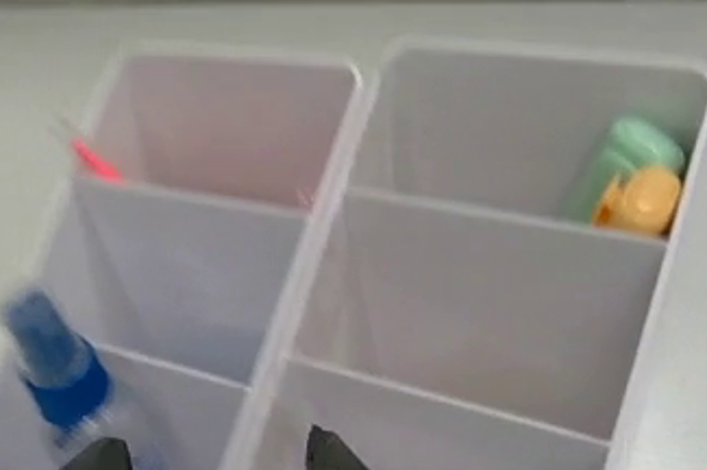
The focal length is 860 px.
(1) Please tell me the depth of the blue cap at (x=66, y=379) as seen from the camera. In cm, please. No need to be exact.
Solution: approximately 24 cm
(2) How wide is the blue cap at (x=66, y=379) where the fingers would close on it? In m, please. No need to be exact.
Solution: approximately 0.02 m
